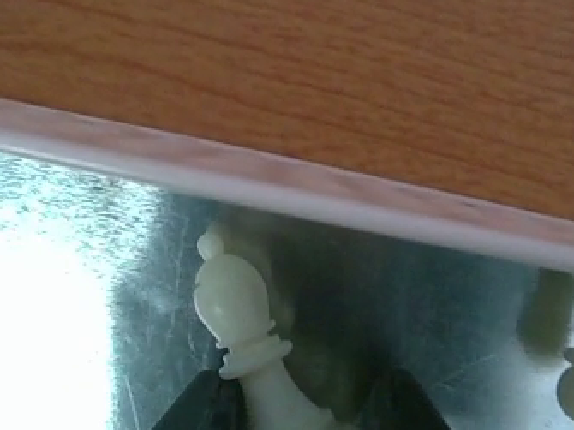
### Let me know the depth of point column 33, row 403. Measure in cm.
10.1

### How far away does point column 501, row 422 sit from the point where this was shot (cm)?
10.0

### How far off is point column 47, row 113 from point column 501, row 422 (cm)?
8.0

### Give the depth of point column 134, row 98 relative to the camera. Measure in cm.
9.8

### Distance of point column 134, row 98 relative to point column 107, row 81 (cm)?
0.5

